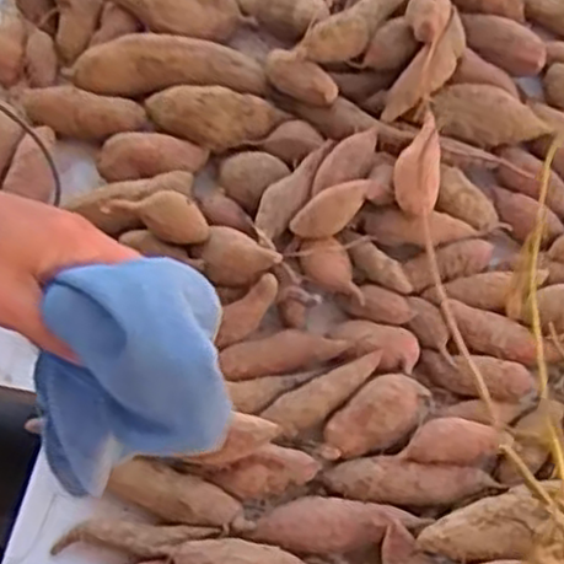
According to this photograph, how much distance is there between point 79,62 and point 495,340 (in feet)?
1.56

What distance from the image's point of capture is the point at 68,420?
0.48 meters

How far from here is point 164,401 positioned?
0.41 m

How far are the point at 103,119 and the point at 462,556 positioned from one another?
51.6cm

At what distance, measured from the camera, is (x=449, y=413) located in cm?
72.2

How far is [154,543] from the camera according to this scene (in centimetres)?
68.6

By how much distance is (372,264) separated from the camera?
766mm

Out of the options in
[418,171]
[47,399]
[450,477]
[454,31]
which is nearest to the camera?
[47,399]

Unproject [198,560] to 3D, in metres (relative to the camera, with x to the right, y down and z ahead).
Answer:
(-0.063, 0.211, 0.659)

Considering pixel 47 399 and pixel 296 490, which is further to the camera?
pixel 296 490

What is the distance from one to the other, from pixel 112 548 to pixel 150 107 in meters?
0.40

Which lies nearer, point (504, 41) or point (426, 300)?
point (426, 300)

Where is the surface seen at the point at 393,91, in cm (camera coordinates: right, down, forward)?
(10.4, -17.4, 83.1)

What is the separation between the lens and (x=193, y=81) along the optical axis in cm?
86.5

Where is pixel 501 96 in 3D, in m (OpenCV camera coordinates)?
(0.203, -0.169, 0.819)

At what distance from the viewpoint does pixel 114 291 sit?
16.57 inches

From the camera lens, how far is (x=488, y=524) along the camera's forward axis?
25.23 inches

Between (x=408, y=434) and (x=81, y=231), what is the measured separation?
13.44 inches

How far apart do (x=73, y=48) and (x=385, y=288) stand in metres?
0.40

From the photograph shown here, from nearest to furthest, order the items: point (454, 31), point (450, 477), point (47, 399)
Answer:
point (47, 399), point (450, 477), point (454, 31)

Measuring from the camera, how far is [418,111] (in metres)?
0.82

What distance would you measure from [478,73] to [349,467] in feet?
1.30

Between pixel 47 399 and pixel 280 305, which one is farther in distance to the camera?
pixel 280 305
